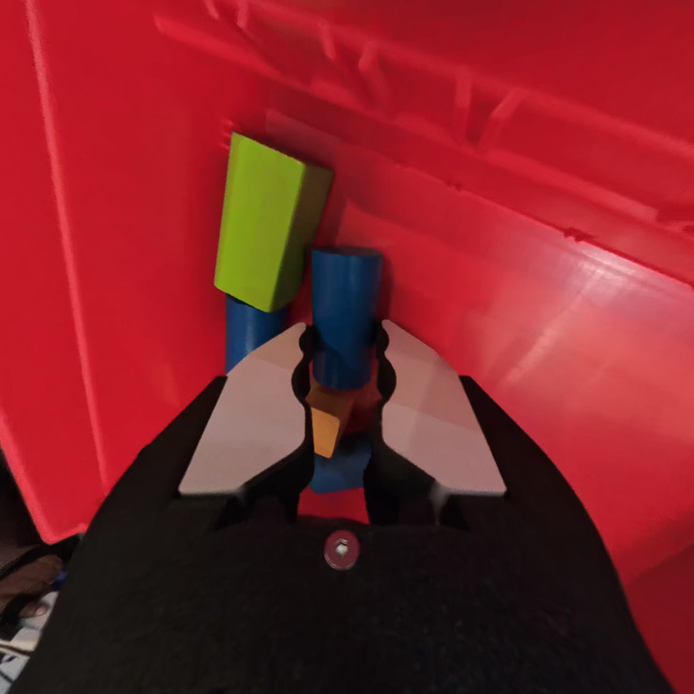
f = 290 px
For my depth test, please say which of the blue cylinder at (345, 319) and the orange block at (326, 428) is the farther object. the orange block
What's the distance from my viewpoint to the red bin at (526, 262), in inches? 4.6 in
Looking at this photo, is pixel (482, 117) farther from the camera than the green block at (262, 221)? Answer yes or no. no
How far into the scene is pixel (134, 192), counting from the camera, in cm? 9.4 cm
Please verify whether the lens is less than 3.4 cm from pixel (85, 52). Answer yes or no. no
